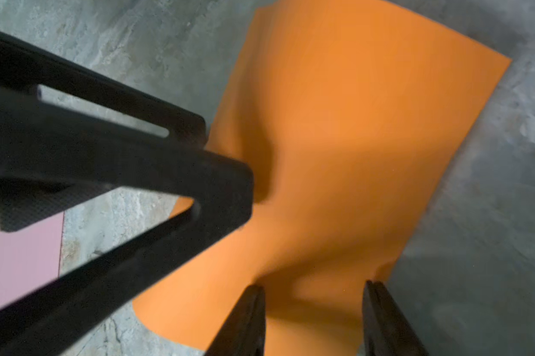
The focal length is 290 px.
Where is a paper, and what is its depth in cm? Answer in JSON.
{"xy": [353, 122], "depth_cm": 9.8}
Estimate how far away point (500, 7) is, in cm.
9.1
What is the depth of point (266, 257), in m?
0.107
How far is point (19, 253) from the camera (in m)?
0.199
